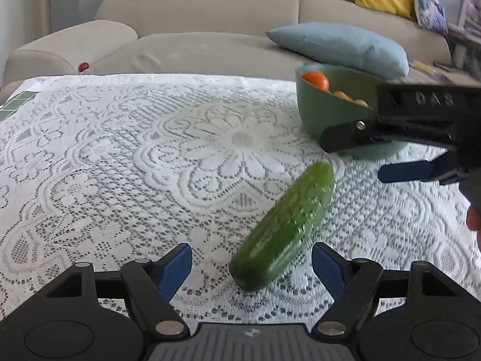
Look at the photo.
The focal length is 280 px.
the green bowl @ <322, 109> → the cucumber @ <275, 241> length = 19.1 centimetres
width of the cucumber @ <275, 241> = 3.3 centimetres
nearer the camera, the pale blue cushion @ <339, 44> or the cucumber @ <275, 241> = the cucumber
sensor-to-green bowl @ <322, 109> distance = 30.8 centimetres
